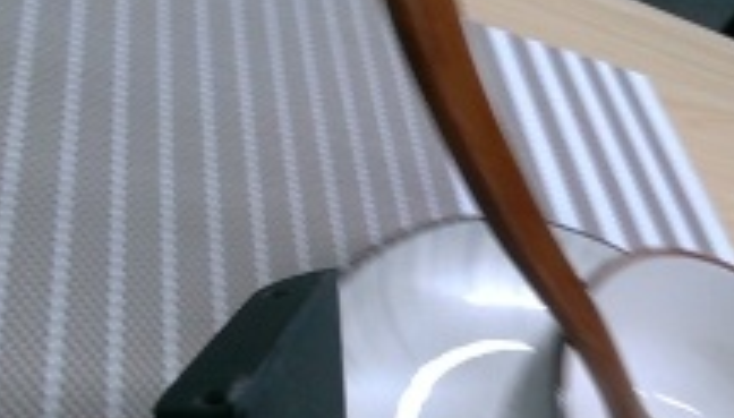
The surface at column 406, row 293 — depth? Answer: Around 21.1 cm.
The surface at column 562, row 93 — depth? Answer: Around 35.6 cm.
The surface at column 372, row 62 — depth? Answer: Around 31.1 cm.
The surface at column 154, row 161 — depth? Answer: Around 23.8 cm.
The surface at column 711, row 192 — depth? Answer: Around 35.6 cm.
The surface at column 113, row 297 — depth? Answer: Around 20.4 cm.
